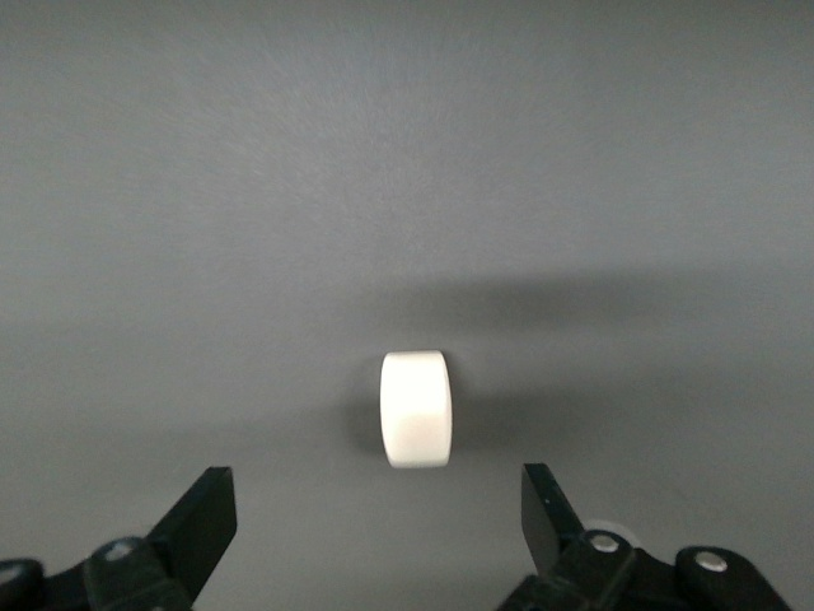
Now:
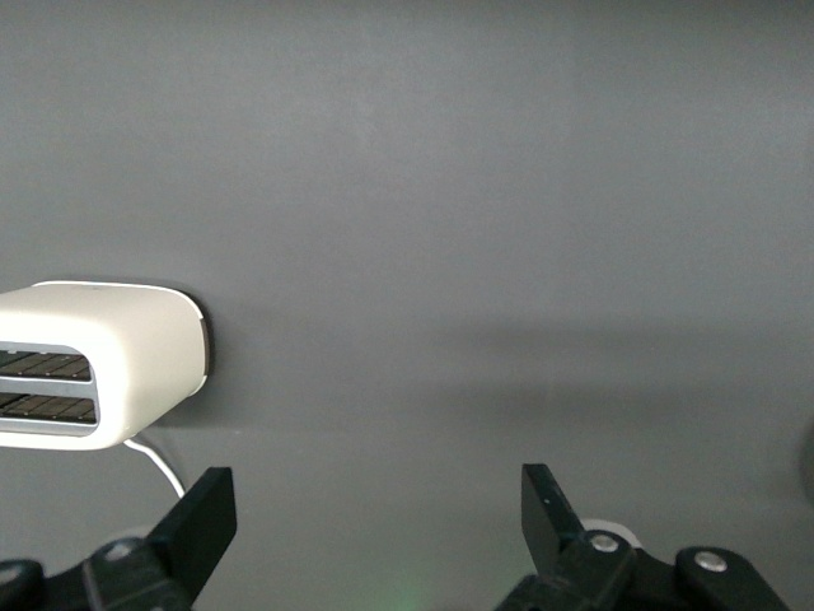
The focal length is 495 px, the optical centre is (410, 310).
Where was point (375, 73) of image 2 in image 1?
[205, 147]
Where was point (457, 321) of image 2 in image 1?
[403, 570]
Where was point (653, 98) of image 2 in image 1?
[729, 163]
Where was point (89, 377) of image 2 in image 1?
out of view
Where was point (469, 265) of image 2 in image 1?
[417, 476]
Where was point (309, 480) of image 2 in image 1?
out of view
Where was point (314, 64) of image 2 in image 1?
[88, 137]
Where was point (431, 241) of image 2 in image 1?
[343, 440]
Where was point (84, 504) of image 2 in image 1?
out of view
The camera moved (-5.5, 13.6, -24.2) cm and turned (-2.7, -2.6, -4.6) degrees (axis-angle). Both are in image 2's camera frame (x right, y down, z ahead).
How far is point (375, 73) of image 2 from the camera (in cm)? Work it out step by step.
In image 1: (205, 147)
Lens distortion: small
Corrected for the turn = (205, 147) rotated by (2.7, 2.6, 4.6) degrees = (242, 109)
Parallax in x = 242 - 375 = -133 px
Pixels from centre = 242 - 410 = -168 px
Depth = (focal length * move right - pixels from centre * move ahead) / parallax = (495 * (-5.5) - (-168) * (-24.2)) / (-133) = (-2722.5 - 4065.6) / (-133) = -6788.1 / (-133) = 51.0 cm
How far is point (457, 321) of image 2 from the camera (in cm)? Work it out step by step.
In image 1: (403, 570)
Lens distortion: small
Corrected for the turn = (403, 570) rotated by (2.7, 2.6, 4.6) degrees = (406, 540)
Parallax in y = 540 - 321 = 219 px
Pixels from centre = 540 - 310 = 230 px
Depth = (focal length * move down - pixels from centre * move ahead) / parallax = (495 * 13.6 - 230 * (-24.2)) / 219 = (6732 - (-5566)) / 219 = 12298 / 219 = 56.2 cm
